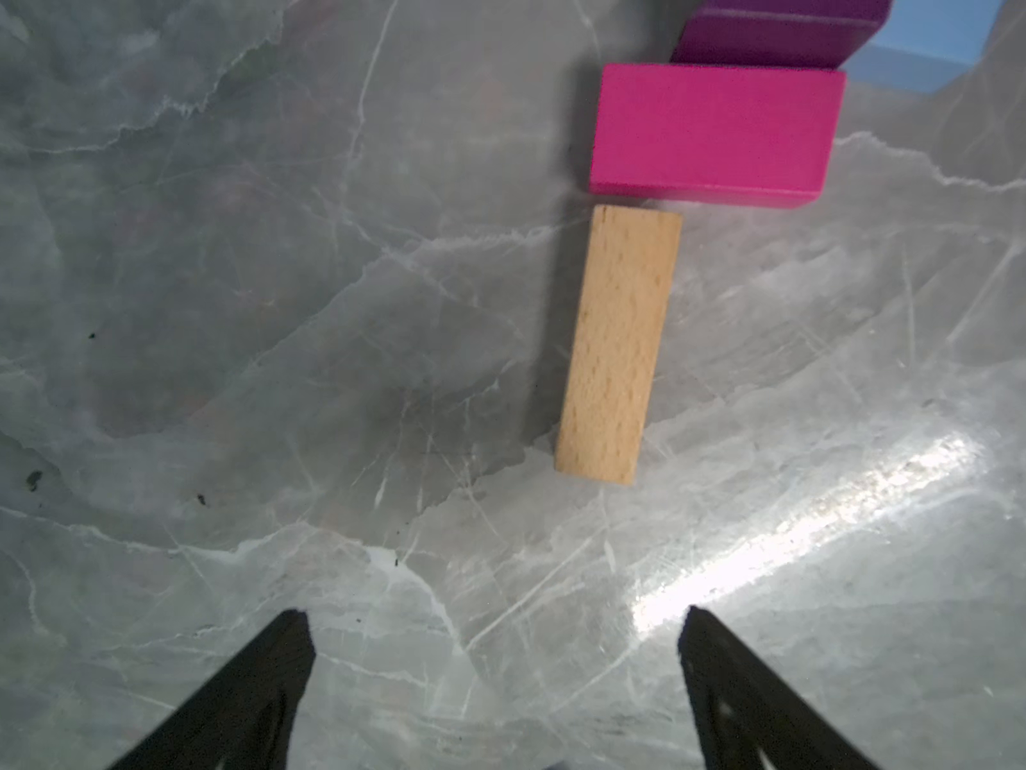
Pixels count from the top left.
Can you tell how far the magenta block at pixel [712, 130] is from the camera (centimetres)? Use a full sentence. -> The magenta block at pixel [712, 130] is at a depth of 11.5 cm.
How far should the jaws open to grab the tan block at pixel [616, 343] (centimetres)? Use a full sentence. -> The span of the tan block at pixel [616, 343] from edge to edge is 2.5 cm.
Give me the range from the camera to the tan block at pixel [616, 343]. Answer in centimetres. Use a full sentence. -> The z-distance from the camera to the tan block at pixel [616, 343] is 12.8 cm.
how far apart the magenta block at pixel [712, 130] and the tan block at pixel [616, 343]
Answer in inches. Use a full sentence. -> distance from the magenta block at pixel [712, 130] to the tan block at pixel [616, 343] is roughly 2.3 in
